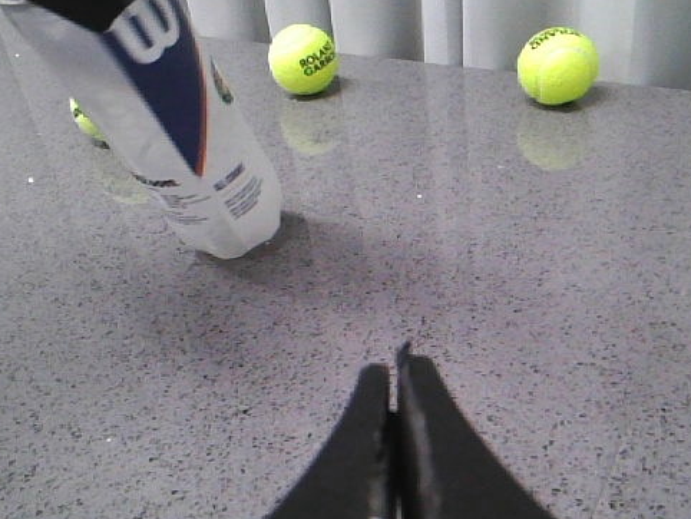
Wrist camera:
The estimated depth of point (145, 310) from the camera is 0.435 meters.
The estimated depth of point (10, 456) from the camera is 0.351 meters.
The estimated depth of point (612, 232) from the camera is 0.446 meters.
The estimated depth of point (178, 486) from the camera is 0.324 meters.
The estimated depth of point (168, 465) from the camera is 0.335 meters.
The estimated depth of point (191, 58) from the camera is 0.361 meters.
